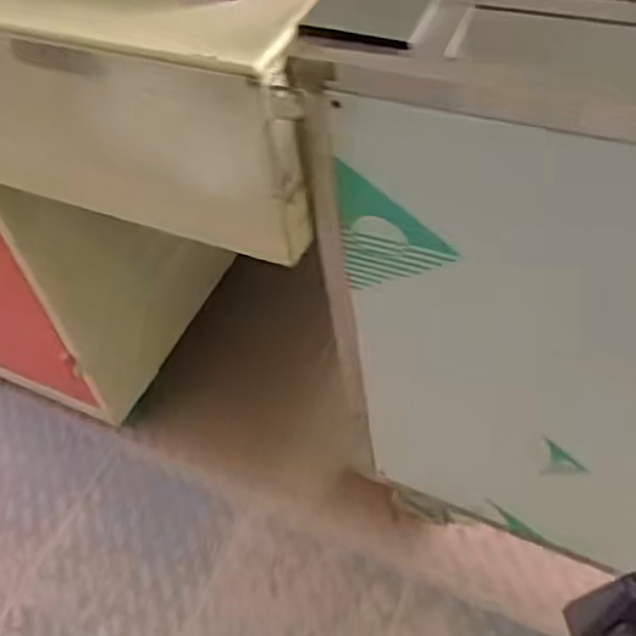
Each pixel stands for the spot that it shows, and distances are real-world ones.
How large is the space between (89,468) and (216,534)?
27.1 centimetres

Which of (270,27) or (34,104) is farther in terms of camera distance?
(34,104)

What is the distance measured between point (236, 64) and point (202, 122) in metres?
0.08

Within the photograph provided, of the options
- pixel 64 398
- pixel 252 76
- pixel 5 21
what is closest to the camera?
pixel 252 76

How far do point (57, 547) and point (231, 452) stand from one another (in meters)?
0.35

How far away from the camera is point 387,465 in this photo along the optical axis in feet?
3.63

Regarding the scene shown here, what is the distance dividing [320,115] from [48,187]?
366 millimetres

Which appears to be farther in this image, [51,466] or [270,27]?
[51,466]

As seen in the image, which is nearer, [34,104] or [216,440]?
[34,104]

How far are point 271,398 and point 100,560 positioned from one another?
41.7 centimetres

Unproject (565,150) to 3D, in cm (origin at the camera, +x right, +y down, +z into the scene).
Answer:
(19.9, -13.6, 57.9)

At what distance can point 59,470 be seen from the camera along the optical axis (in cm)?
143.0

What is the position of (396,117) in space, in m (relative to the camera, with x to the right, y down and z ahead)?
(0.066, -0.169, 0.599)

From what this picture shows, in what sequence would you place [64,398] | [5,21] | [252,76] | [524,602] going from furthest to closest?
[64,398]
[524,602]
[5,21]
[252,76]

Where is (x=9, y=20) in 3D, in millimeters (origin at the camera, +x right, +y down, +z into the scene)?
(-291, -280, 649)

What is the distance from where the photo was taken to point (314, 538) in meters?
1.33

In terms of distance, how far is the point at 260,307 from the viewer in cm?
136.4

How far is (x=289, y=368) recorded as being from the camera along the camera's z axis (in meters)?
1.47

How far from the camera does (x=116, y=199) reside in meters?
0.77

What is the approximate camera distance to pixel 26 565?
1.35 m

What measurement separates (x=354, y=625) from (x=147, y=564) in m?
0.36

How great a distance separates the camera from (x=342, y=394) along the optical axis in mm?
1470

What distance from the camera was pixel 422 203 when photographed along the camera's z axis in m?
0.67
